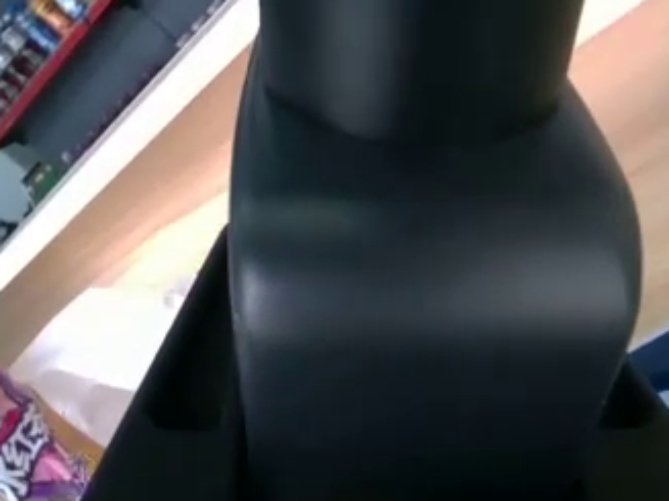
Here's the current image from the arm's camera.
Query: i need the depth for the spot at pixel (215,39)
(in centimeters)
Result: 33.0 centimeters
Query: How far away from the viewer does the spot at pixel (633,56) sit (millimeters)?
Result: 346 millimeters
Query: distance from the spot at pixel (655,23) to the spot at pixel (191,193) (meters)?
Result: 0.345 meters
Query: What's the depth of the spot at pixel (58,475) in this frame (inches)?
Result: 12.5 inches
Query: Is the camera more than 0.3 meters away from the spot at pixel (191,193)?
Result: yep
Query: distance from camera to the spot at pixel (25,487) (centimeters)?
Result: 31.1 centimeters
